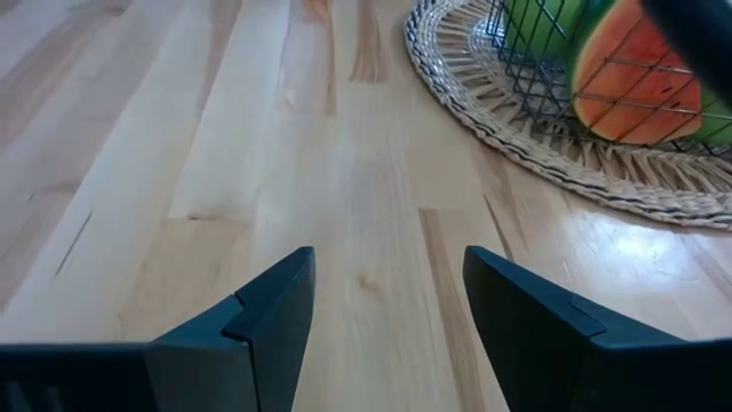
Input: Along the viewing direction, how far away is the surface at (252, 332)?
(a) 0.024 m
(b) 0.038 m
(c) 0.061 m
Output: c
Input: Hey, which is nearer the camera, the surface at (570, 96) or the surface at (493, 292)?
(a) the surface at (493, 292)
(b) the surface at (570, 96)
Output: a
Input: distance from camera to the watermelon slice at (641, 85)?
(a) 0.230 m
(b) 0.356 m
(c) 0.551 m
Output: a
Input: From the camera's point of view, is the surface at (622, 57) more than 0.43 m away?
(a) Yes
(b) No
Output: b
